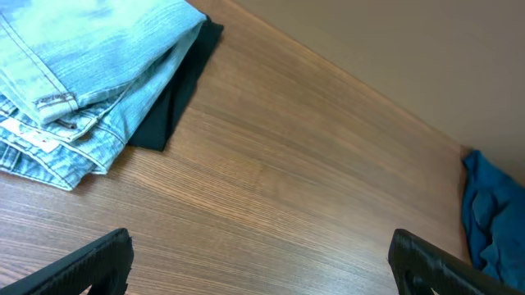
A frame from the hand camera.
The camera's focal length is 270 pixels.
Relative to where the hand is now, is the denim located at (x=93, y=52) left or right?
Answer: Looks like left.
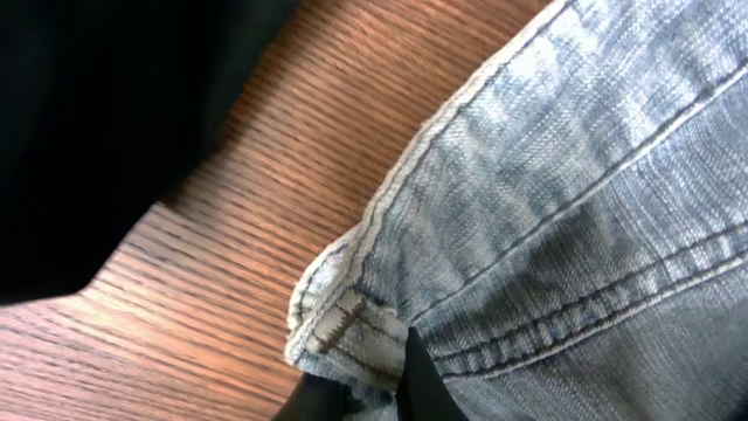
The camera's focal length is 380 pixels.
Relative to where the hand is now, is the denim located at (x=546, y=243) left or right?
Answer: Looks like right.
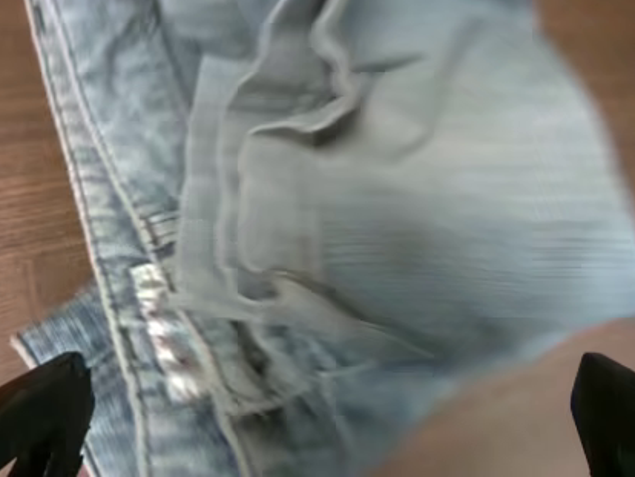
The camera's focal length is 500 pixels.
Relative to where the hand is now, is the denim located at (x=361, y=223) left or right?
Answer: Looks like right.
